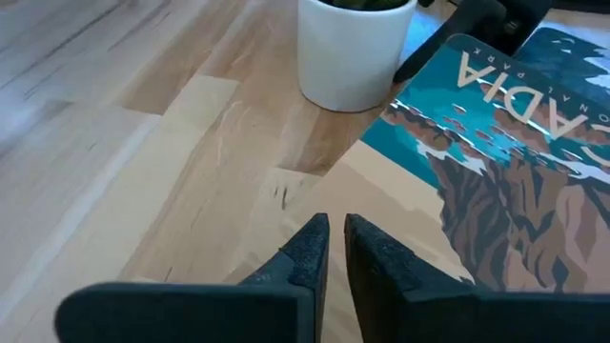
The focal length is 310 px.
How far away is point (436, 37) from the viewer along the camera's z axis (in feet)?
0.74

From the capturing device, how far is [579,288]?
0.390 ft

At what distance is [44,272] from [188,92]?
0.15 meters

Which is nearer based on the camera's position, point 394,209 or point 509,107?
point 394,209

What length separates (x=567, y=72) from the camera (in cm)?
21.6

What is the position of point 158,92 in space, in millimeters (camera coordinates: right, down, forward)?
(-116, -64, 239)

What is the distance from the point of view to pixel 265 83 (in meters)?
0.25

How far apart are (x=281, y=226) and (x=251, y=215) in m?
0.04

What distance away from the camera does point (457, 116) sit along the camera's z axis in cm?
16.9

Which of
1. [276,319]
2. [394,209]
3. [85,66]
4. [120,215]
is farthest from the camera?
[85,66]

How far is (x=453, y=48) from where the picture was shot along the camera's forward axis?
198mm

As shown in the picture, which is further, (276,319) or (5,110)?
(5,110)

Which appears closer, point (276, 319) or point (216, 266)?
point (276, 319)

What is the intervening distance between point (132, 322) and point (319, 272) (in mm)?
38

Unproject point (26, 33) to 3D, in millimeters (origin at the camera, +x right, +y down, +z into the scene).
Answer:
(-263, -132, 286)

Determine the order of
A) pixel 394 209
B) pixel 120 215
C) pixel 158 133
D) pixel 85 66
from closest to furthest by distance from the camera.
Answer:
1. pixel 394 209
2. pixel 120 215
3. pixel 158 133
4. pixel 85 66

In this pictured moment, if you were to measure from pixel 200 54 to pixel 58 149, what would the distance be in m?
0.13

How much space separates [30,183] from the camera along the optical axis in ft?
0.60

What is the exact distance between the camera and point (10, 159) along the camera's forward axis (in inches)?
7.66

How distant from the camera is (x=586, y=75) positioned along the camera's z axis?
8.46 inches

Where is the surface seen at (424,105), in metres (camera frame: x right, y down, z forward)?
(0.065, -0.039, 0.172)

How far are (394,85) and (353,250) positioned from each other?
0.618 ft

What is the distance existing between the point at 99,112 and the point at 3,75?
0.333 feet
